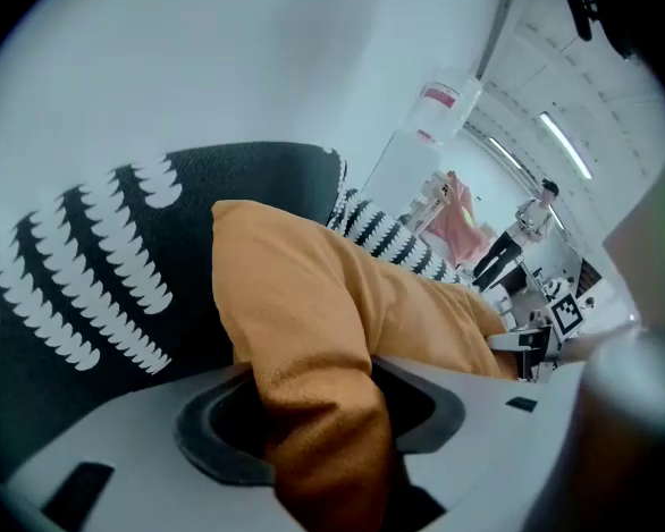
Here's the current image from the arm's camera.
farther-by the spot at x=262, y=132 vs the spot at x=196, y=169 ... 8.4 cm.
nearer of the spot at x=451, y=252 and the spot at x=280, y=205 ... The spot at x=280, y=205.
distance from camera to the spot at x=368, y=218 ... 53.1 cm.
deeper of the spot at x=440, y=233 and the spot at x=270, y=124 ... The spot at x=440, y=233.
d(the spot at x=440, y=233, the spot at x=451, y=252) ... 55.1 cm.
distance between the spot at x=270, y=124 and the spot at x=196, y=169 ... 16.8 cm.
